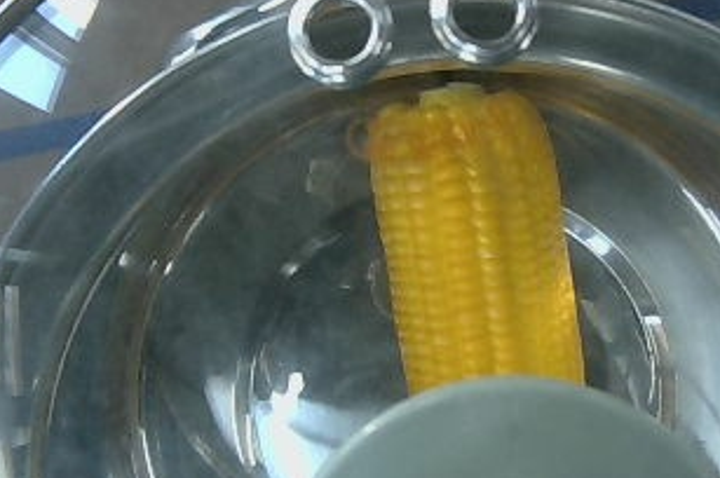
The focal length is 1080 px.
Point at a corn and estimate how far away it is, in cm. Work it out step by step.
Position in the image: (463, 162)
Endpoints: (386, 252), (560, 227)
Apparent size = √((560 − 386)² + (252 − 227)²) = 176 px
True size ≈ 4.5 cm
Depth = focal length × true size / apparent size = 1080 × 4.5 / 176 = 27.6 cm
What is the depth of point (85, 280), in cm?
23.6
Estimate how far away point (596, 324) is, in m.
0.30
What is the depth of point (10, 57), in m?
0.19
